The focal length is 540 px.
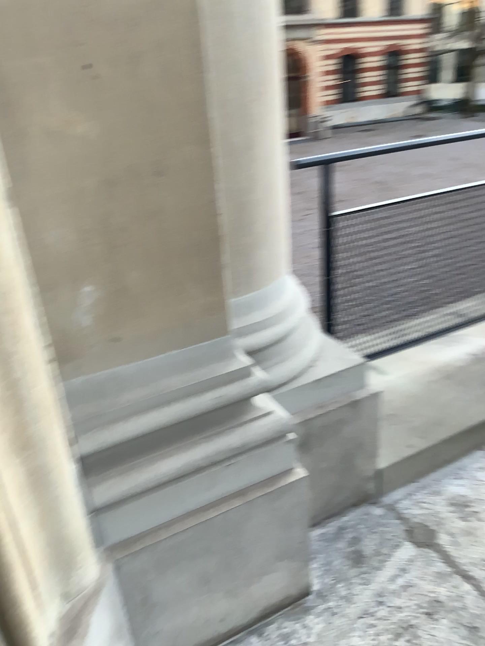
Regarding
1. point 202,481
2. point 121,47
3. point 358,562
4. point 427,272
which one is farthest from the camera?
point 427,272

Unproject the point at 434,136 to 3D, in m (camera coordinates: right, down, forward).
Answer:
(0.71, -0.66, 1.98)

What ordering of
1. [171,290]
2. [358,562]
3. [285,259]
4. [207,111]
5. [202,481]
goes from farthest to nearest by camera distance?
[358,562] > [285,259] > [202,481] > [171,290] > [207,111]

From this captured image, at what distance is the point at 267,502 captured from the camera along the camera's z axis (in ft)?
4.64

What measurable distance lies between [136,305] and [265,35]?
0.74 metres

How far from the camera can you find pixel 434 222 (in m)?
2.18

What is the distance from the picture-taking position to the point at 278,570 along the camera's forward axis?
60.6 inches

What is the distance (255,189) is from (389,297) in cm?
97

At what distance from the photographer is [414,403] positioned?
2.23m

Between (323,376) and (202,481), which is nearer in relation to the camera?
(202,481)

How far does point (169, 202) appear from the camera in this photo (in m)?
1.15

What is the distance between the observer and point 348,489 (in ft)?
6.13

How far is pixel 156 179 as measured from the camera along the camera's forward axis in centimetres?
112

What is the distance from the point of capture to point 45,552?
1020mm

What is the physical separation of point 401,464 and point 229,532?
832 millimetres

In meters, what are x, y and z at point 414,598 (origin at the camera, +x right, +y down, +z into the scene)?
(0.52, 0.84, 1.61)

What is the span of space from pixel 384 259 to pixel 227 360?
1.03 m

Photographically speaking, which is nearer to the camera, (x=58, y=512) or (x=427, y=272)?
(x=58, y=512)

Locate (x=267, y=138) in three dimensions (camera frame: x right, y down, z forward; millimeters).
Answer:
(70, -468, 1420)

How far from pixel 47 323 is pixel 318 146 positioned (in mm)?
992

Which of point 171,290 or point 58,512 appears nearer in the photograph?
point 58,512

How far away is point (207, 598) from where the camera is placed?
1455mm

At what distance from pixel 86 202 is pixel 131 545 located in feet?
2.62
